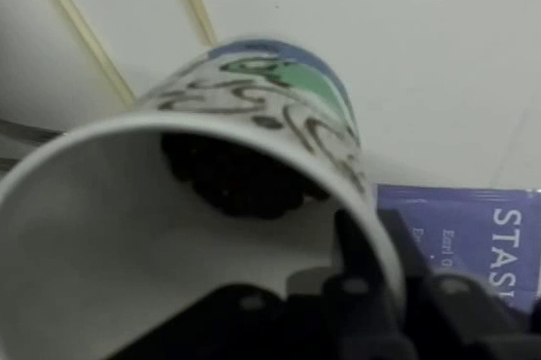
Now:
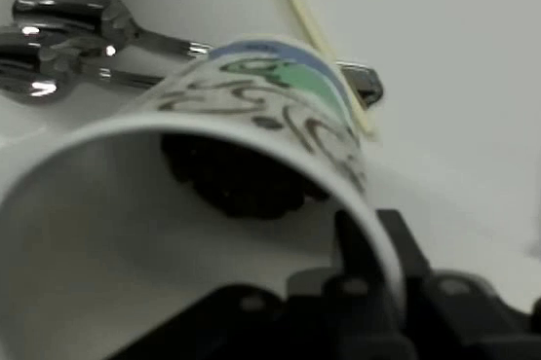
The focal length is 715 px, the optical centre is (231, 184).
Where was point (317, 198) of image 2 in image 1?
moved
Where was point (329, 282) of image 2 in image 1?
on the gripper
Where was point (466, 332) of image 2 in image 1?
on the gripper
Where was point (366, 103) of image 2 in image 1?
hidden
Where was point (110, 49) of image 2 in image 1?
out of view
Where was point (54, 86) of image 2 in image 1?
out of view
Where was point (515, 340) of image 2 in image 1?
on the gripper
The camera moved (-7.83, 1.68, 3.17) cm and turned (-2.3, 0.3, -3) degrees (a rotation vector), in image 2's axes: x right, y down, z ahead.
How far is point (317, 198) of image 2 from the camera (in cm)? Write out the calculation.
Same point in image 1: it moved, so can't triangulate
Depth ≈ 23.6 cm
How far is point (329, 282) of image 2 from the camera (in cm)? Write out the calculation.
Same point in image 1: it moves with the camera, so can't triangulate
Depth ≈ 13.0 cm
